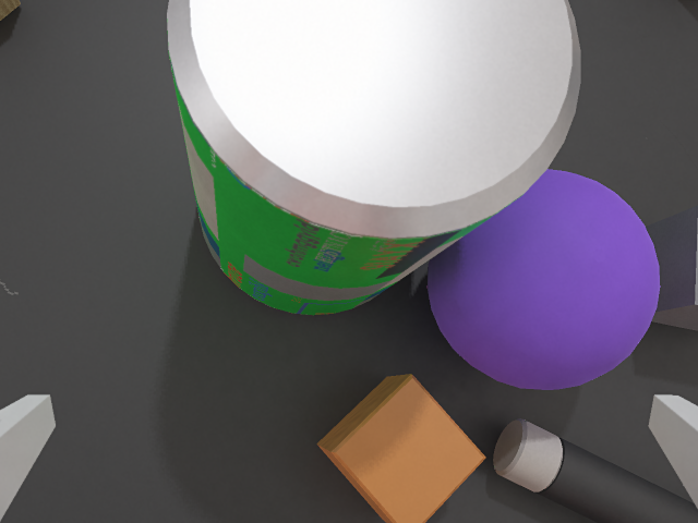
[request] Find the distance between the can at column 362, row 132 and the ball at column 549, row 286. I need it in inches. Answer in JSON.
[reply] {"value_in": 3.0}
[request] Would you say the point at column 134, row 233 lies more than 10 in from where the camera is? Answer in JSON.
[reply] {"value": false}
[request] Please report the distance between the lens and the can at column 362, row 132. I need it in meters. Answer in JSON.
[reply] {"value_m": 0.100}
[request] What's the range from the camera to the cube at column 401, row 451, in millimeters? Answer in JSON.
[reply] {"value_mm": 170}
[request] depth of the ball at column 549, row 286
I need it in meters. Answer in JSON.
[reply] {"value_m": 0.154}
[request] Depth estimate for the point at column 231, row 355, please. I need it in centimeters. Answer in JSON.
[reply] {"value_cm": 19.7}
